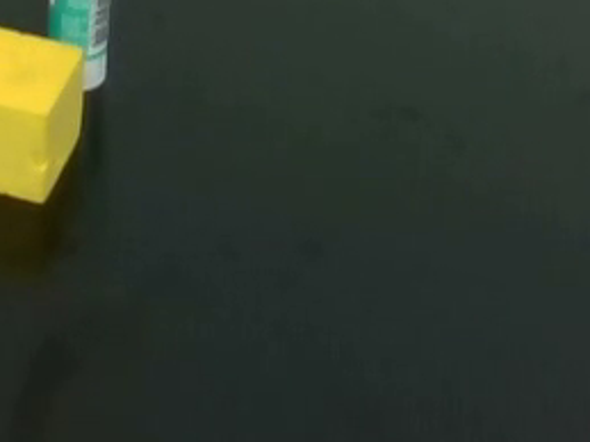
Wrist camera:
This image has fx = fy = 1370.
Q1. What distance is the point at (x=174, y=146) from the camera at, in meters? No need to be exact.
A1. Close to 0.44 m.

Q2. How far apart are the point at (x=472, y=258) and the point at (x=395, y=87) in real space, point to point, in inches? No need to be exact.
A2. Estimated: 3 in.

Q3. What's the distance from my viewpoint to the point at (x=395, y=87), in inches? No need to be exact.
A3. Depth: 19 in.

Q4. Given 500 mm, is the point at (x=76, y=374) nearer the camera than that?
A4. Yes.

